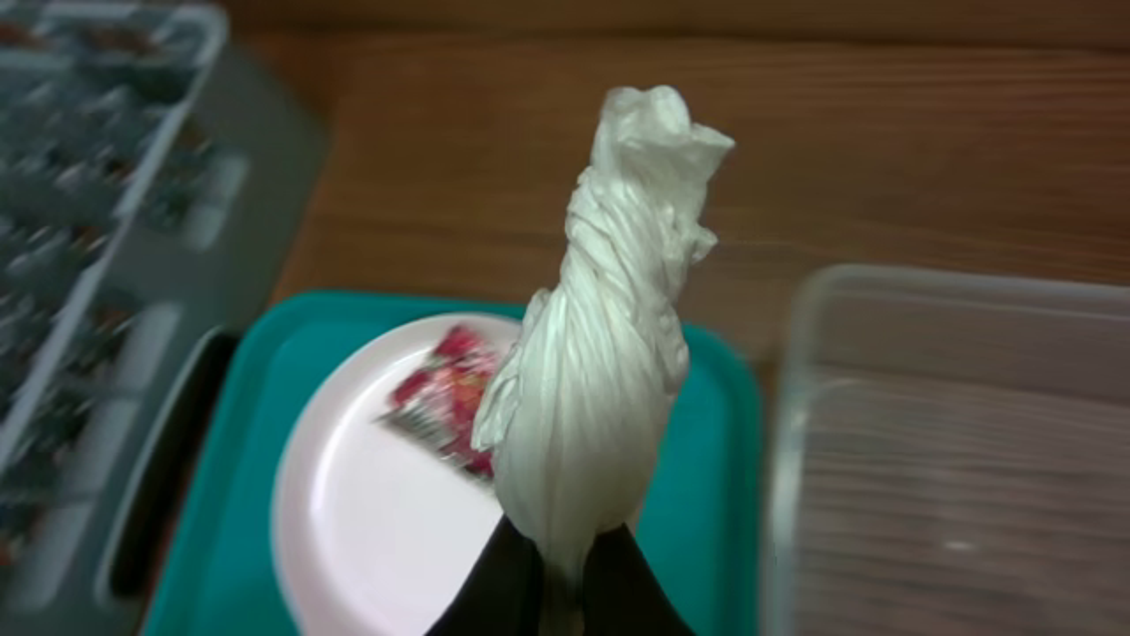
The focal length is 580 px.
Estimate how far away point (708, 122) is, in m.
0.36
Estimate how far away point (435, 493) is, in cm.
30.5
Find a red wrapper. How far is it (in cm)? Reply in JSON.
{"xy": [436, 398], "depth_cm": 31.1}
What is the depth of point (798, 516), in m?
0.28
